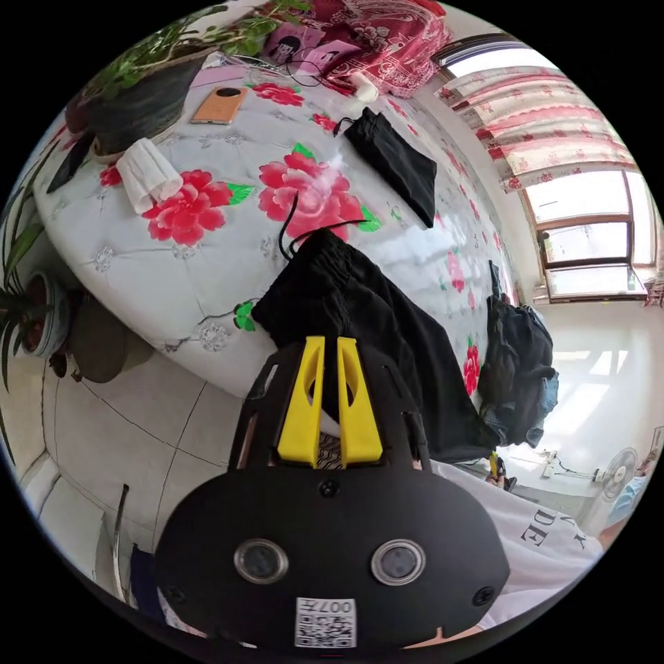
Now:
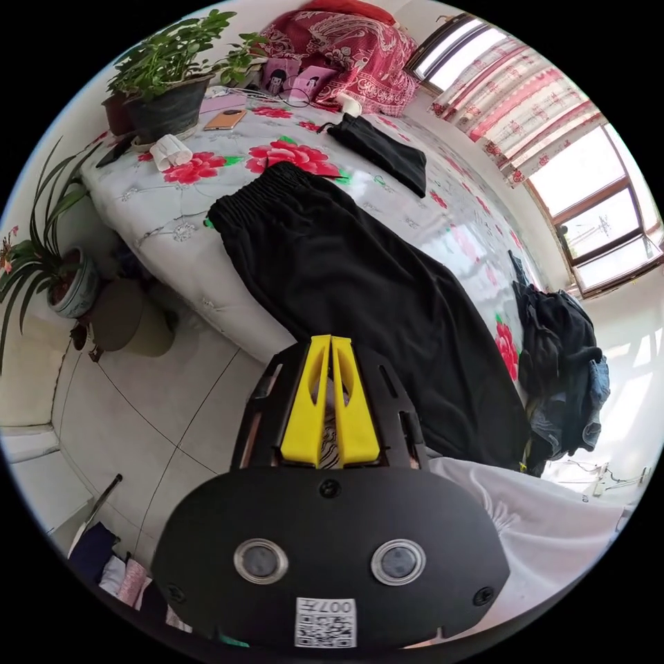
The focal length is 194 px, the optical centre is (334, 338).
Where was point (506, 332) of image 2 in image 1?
[474, 352]
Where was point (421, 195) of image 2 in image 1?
[429, 225]
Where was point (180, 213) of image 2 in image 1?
[195, 305]
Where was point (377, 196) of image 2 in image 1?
[394, 240]
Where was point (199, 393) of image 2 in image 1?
[190, 395]
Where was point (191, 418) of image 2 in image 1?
[186, 419]
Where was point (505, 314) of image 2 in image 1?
[476, 334]
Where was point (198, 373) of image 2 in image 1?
[186, 375]
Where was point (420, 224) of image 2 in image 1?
[425, 267]
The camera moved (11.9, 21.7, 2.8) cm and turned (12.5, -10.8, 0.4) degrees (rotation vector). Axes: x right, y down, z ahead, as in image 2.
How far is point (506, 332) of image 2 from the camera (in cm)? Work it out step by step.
Same point in image 1: (474, 352)
Lens distortion: too large to triangulate
Estimated depth ≈ 54.5 cm
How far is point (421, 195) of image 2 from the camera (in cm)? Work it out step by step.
Same point in image 1: (429, 225)
Lens distortion: too large to triangulate
Estimated depth ≈ 50.4 cm
